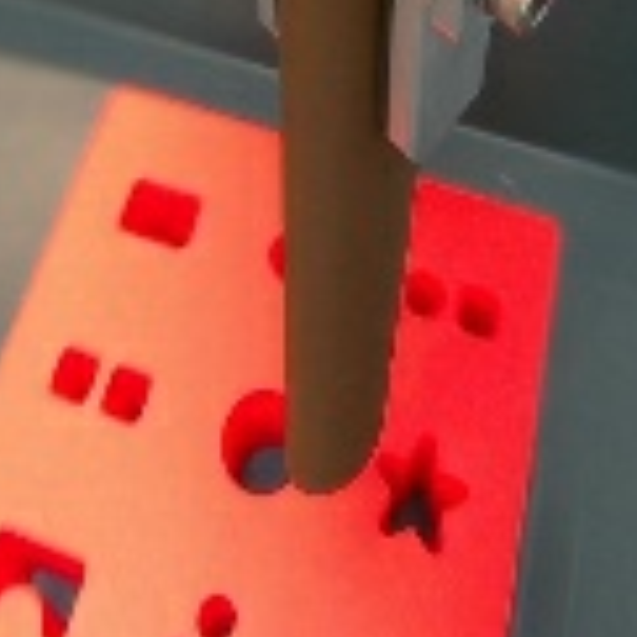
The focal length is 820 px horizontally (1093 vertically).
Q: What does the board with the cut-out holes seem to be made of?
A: It seems to be made of plastic.
Q: In this photo, does the surface at 7,565 lie less than 6 in from the point the shot was taken from? Answer yes or no.
A: no
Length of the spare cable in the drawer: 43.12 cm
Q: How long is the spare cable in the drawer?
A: The spare cable is 43.12 cm long.
Q: what depth is the brown peg at 339,123 at
(Unit: inches) Just the number.
A: 5.3
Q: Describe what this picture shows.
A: A brown rounded rod is held over a red board with holes of various shapes, resting on a grey surface.
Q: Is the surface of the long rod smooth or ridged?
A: Smooth
